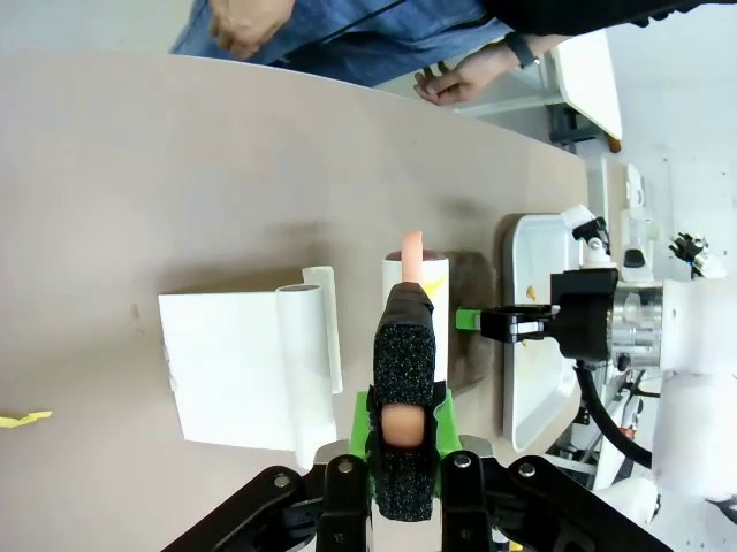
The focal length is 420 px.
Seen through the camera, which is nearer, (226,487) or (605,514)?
(605,514)

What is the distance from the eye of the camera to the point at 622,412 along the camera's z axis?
6.104ft

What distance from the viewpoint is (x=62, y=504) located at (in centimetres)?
19.3

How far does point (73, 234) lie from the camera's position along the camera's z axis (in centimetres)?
20.4

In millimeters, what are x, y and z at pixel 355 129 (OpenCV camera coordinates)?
(-13, -136, 355)

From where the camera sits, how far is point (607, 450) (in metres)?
1.72

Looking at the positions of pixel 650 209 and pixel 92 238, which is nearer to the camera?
pixel 92 238

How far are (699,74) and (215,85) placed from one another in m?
3.59

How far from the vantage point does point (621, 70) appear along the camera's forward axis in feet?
8.95

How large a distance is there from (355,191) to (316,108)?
8.0 cm

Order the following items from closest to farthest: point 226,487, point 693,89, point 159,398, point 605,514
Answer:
point 605,514, point 159,398, point 226,487, point 693,89

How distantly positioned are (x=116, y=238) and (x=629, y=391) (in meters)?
2.49

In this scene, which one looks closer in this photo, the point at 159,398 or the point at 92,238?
the point at 92,238

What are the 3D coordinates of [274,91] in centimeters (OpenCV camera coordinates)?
(-7.3, -14.7, 29.5)

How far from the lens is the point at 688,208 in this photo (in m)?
2.54

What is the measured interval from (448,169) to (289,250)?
0.23 m

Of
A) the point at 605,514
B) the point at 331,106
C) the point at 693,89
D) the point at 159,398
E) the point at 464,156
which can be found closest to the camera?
the point at 605,514

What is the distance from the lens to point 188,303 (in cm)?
24.2

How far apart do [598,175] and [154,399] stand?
1861 millimetres

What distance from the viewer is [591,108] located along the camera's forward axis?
2.879 feet

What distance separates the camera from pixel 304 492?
0.09 m

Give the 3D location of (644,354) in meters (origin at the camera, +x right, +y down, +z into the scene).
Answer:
(0.238, 0.063, 0.305)

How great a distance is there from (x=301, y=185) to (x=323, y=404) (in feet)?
0.57
